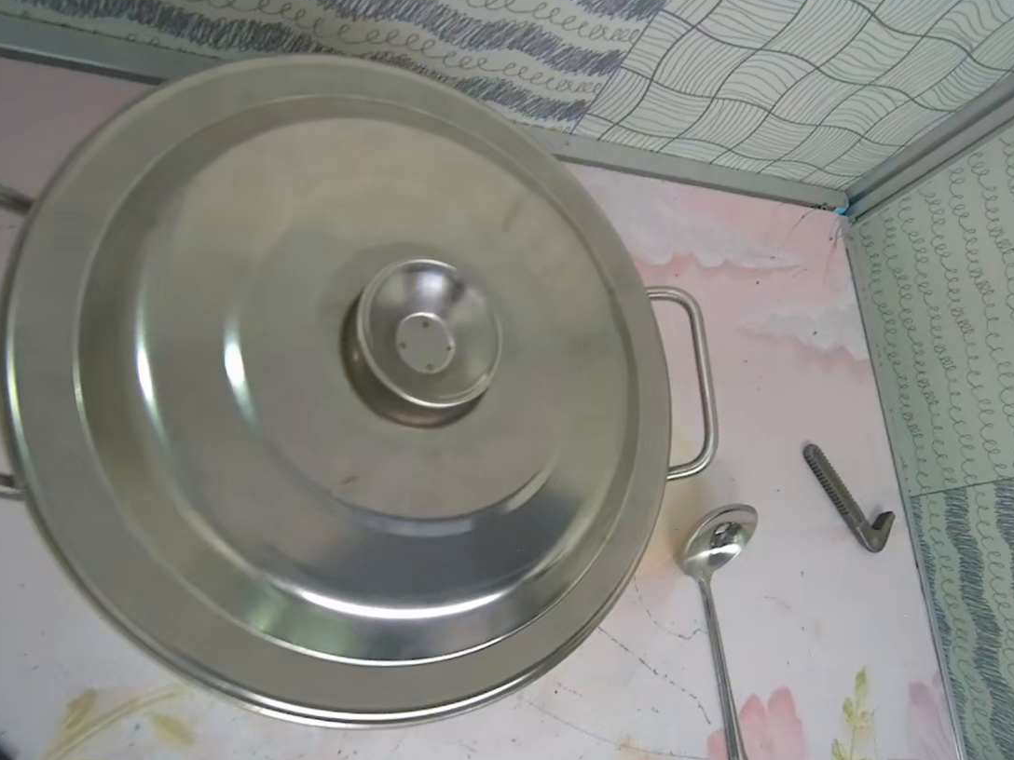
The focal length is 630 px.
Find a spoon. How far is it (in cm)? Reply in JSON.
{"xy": [724, 530], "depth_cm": 49.5}
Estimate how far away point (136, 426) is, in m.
0.21
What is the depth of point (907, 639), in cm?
63.0
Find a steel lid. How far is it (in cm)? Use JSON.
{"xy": [333, 359], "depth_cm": 23.7}
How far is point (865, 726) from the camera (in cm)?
57.8
